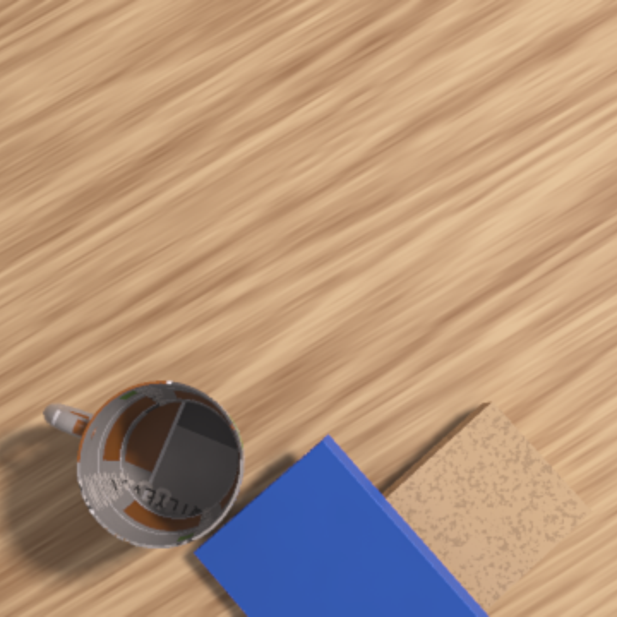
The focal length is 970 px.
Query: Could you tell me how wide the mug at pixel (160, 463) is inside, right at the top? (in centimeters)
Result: Roughly 7.4 cm
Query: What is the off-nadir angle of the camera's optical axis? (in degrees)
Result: Roughly 7°
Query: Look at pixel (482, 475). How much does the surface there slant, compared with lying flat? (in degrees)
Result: Roughly 0°
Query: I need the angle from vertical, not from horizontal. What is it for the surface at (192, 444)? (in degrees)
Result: Roughly 90°
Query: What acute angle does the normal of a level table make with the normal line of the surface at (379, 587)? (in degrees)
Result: Roughly 20°
